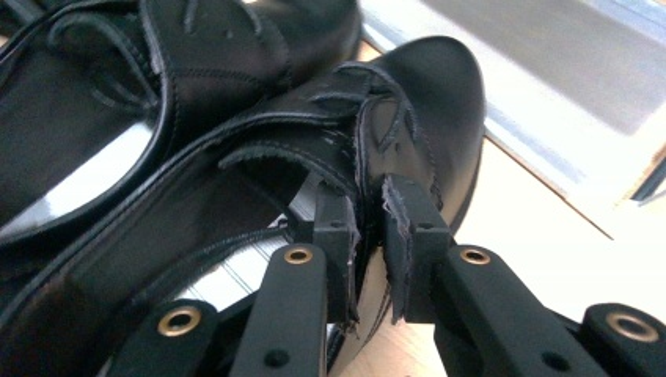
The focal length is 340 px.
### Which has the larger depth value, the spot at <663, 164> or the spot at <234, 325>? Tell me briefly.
Looks like the spot at <663, 164>.

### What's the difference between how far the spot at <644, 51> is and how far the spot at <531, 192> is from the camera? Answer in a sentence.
Depth difference is 7.8 centimetres.

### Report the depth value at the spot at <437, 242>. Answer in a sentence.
I'd estimate 7.4 centimetres.

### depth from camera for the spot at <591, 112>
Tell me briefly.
25.5 centimetres or so.

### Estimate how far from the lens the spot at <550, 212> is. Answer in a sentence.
I'd estimate 21.3 centimetres.

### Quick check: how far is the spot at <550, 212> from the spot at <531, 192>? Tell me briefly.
Just about 1.6 centimetres.

